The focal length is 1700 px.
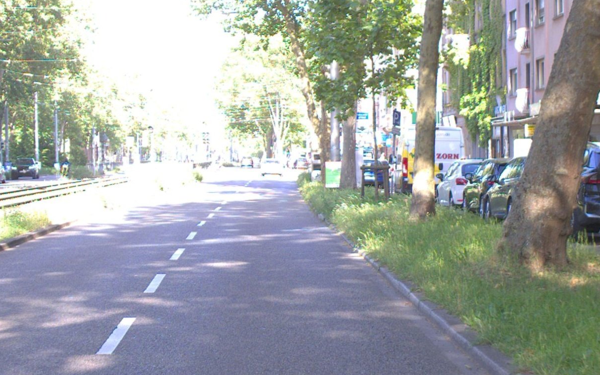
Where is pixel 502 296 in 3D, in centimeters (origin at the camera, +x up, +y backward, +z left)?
(-96, -1518, -181)

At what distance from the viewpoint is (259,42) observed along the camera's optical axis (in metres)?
76.6

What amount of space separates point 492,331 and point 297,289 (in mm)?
5634

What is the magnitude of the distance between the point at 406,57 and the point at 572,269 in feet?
80.6

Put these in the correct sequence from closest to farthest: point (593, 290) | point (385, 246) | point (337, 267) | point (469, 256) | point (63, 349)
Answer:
point (63, 349)
point (593, 290)
point (469, 256)
point (337, 267)
point (385, 246)

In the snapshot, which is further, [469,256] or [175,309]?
[469,256]

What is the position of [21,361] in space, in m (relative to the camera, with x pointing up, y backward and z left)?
(-1.28, -12.57, 2.06)

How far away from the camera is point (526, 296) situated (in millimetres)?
15176

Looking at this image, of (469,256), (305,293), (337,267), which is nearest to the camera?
(305,293)

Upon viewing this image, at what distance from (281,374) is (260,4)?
187ft

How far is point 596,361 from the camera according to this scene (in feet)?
35.2

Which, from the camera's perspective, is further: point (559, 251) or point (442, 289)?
point (559, 251)

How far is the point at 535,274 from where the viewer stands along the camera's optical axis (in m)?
18.2

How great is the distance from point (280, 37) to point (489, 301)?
195ft

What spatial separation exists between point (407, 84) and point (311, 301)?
2389 centimetres

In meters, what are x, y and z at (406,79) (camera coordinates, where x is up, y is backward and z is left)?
(2.62, -41.67, -2.59)

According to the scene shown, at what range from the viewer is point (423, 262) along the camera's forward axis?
20050mm

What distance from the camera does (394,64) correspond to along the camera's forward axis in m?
42.9

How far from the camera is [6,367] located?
39.9 ft

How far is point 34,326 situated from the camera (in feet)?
49.3

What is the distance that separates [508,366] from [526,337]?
0.90 m

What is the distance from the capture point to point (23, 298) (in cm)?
1790

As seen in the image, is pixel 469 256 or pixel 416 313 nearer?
pixel 416 313
